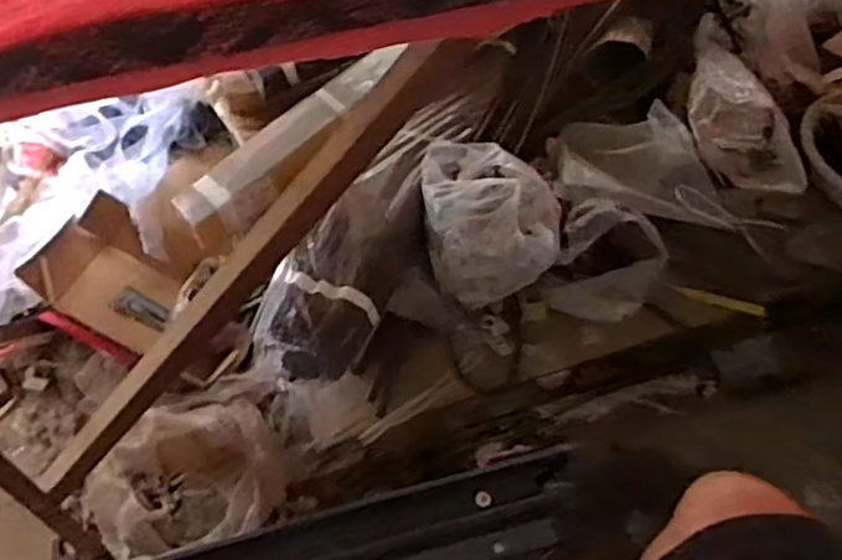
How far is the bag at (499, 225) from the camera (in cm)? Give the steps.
Opposite edges: (482, 143), (482, 309)
Physical span ≈ 21.8 cm
Apparent span = 309 - 143 = 166 px
Focal length ≈ 770 px
Distance from the camera = focal length · physical span / apparent span = 770 · 21.8 / 166 = 101.1 cm
